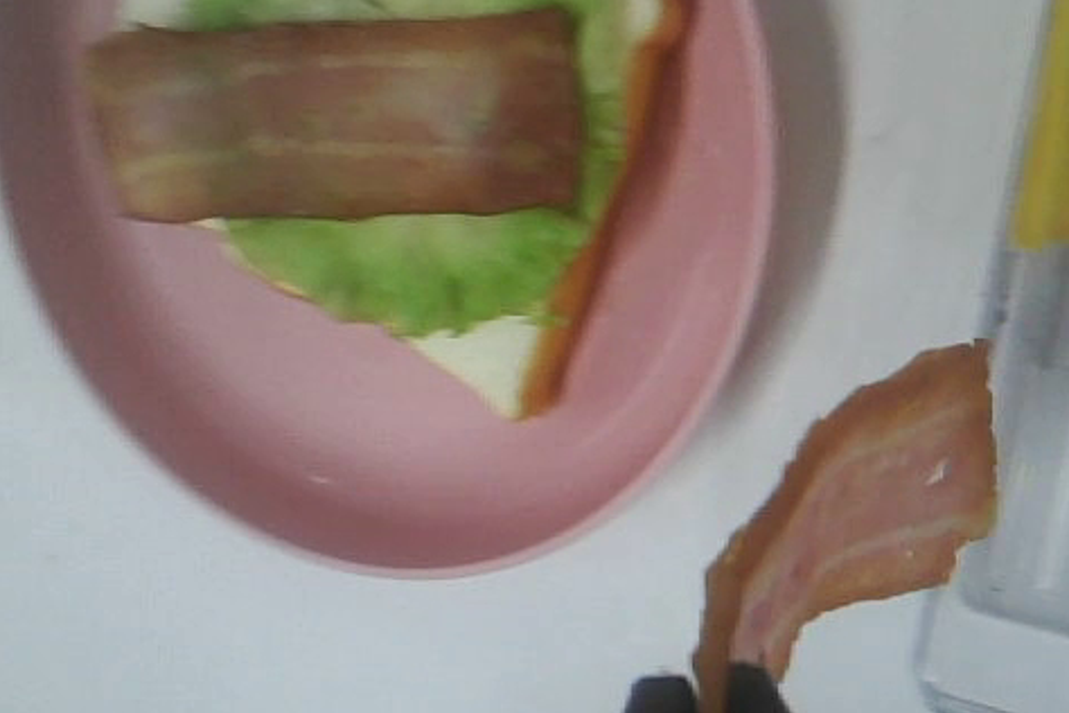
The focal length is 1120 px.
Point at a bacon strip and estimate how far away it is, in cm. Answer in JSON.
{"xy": [398, 116], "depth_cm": 25.8}
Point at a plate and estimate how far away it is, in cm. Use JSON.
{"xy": [303, 420], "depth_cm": 31.4}
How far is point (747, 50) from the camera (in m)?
0.238
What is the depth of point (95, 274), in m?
0.305
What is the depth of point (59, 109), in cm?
29.7
